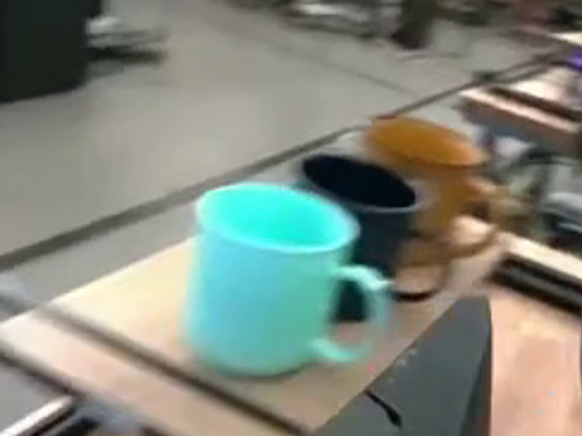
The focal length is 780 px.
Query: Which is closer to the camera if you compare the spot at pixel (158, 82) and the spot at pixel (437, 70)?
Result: The spot at pixel (158, 82)
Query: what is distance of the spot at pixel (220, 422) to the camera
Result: 0.42 metres
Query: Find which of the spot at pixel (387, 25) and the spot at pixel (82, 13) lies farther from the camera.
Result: The spot at pixel (387, 25)
